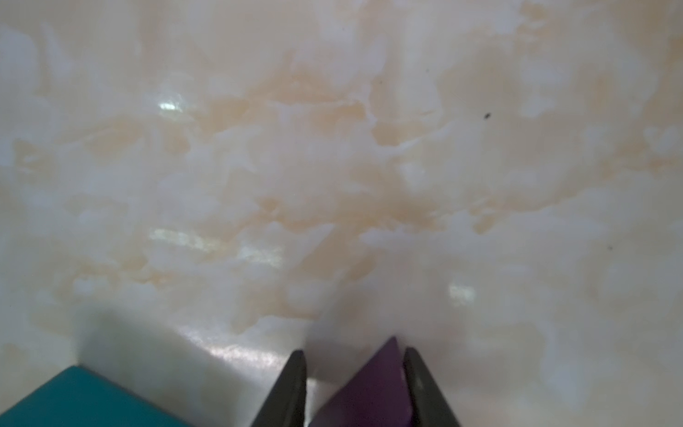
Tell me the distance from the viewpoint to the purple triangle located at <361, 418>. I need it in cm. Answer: Around 8.1 cm.
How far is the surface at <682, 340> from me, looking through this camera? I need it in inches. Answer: Around 3.7 in.
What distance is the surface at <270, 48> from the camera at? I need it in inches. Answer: Around 3.4 in.
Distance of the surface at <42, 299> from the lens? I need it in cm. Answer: Around 10.5 cm.
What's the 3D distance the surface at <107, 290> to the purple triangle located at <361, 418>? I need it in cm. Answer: Around 8.7 cm.
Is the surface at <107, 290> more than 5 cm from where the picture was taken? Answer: Yes.
